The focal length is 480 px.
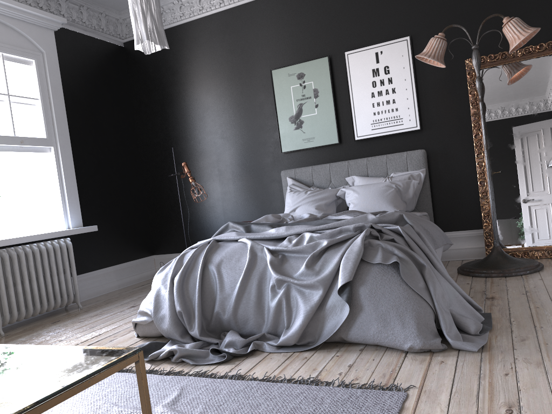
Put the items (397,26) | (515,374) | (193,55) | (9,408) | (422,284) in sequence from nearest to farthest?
(9,408), (515,374), (422,284), (397,26), (193,55)

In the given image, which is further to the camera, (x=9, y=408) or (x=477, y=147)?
(x=477, y=147)

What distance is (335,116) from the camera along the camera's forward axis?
582cm

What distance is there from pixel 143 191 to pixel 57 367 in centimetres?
590

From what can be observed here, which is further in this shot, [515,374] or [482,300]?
[482,300]

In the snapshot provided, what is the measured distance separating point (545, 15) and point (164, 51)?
15.6 ft

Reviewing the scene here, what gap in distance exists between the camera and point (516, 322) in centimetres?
307

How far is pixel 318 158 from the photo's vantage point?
6022 millimetres

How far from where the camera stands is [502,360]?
2499mm

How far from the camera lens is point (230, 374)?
280cm

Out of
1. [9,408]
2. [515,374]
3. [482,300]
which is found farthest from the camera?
[482,300]

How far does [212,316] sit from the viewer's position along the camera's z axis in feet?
11.2

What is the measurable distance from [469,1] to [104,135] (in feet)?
15.8

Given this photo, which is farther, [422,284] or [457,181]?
[457,181]

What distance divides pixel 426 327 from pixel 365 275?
48cm

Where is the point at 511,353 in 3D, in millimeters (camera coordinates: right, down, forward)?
(1272, 738, 2577)

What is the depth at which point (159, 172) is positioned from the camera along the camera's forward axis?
705 cm

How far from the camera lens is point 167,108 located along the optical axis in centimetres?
688

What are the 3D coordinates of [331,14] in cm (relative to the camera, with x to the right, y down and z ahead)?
(67, -244, 578)

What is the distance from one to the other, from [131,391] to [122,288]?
4.02 m

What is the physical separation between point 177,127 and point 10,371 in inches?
223

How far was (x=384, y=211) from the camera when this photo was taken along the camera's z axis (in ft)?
15.6

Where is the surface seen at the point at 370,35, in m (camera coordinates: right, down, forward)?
(1.11, -2.13, 5.61)
